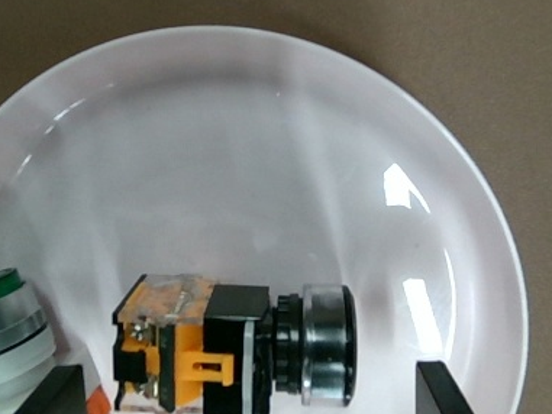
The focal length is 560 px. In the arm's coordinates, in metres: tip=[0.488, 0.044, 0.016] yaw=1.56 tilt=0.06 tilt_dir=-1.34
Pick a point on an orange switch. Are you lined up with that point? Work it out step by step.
Orange switch: at (233, 348)
Going straight down, the gripper lands at: (250, 372)
Error right in the picture ≈ -0.003 m
Error up in the picture ≈ 0.014 m
Picture right, in the arm's axes = (cos(yaw), sin(yaw)) = (cos(1.56), sin(1.56)) = (0.011, 1.000)
Picture up, in the arm's axes = (-sin(yaw), cos(yaw)) = (-1.000, 0.011)
Move = error right · picture right + error up · picture up = -0.003 · (0.011, 1.000) + 0.014 · (-1.000, 0.011) = (-0.014, -0.003) m
Target = tip + move = (0.488, 0.044) + (-0.014, -0.003) = (0.474, 0.041) m
Length of the move = √((-0.014)² + (-0.003)²) = 0.014 m
Lined up (within 0.02 m)? 0.014 < 0.02, so yes
